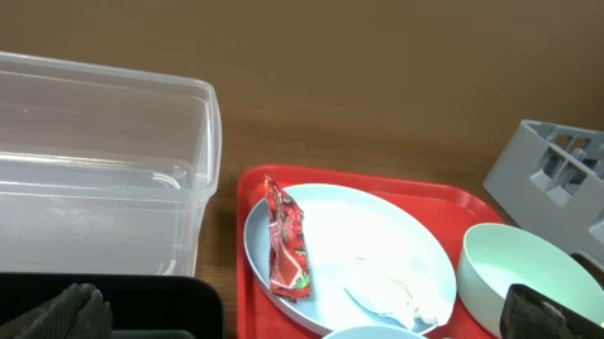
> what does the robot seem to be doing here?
it looks like it's clearing or sorting the things on the tray.
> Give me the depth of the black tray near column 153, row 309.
approximately 0.265 metres
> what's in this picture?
a robot gripper's view of a wooden table with a red tray holding a pale plate with a red snack packet and a white packet on it, plus a pale green cup or bowl, a clear plastic bin, a black container and a grey rack.
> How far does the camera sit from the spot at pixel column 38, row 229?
approximately 0.245 metres
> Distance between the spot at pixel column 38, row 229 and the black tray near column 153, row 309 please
approximately 0.085 metres
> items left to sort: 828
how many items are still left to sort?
828 items
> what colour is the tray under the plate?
red
